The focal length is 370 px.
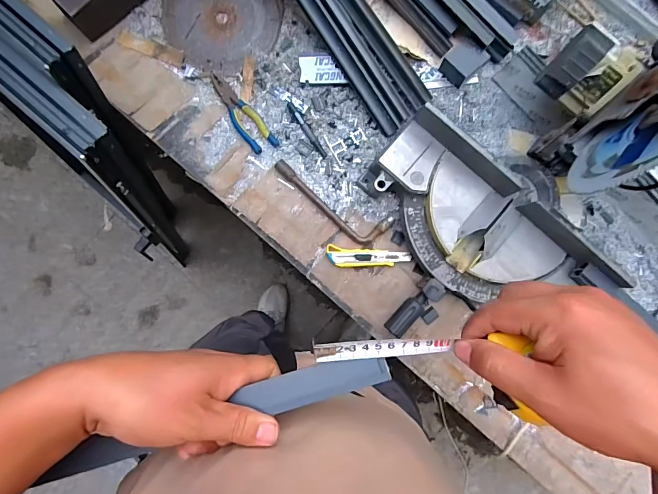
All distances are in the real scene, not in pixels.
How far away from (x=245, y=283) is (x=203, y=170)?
2.458ft

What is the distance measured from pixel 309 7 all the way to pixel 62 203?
119.2 centimetres

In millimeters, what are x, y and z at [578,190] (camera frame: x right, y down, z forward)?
(328, -74, 504)

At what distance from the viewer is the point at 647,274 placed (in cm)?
79.0

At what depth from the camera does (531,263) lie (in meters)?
0.707

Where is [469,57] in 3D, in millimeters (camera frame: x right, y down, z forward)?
(284, -385, 774)

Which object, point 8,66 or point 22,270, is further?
point 22,270

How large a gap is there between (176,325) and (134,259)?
0.965 feet

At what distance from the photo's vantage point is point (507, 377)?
0.817ft

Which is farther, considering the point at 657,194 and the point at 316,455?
the point at 657,194

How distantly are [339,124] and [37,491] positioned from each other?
5.143 feet

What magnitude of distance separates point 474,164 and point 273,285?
910mm

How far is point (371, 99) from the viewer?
30.09 inches

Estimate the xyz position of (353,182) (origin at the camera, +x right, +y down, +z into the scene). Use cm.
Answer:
(4.9, -13.1, 76.9)

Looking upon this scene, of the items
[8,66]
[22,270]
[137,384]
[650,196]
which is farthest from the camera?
[22,270]

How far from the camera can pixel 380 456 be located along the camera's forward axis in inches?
12.18

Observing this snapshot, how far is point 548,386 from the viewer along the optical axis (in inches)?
9.20

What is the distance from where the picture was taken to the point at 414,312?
2.305ft

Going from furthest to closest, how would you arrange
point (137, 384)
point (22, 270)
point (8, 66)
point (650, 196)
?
point (22, 270) > point (650, 196) > point (8, 66) > point (137, 384)

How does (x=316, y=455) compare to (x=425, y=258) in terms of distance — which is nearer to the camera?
(x=316, y=455)

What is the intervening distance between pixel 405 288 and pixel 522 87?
0.466 meters

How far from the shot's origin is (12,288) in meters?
1.349

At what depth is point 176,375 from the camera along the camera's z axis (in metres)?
0.272
